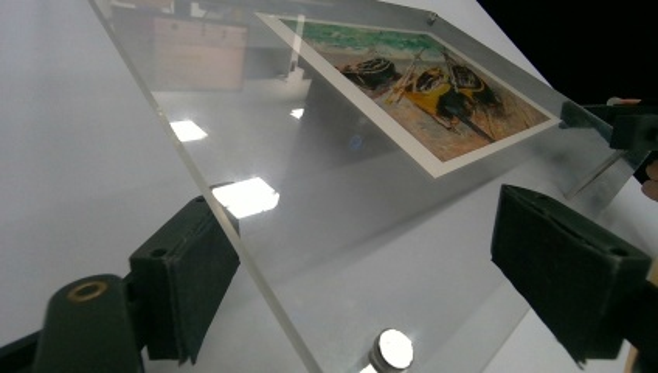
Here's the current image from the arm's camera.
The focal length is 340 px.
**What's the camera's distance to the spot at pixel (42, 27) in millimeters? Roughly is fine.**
139 mm

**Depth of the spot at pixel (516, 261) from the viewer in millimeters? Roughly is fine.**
86 mm

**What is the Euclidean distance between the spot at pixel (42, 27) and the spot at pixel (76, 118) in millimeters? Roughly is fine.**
48 mm

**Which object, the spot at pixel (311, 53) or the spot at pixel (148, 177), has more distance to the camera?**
the spot at pixel (311, 53)

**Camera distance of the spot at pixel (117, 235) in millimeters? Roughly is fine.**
113 mm

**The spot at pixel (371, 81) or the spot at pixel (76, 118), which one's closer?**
the spot at pixel (76, 118)

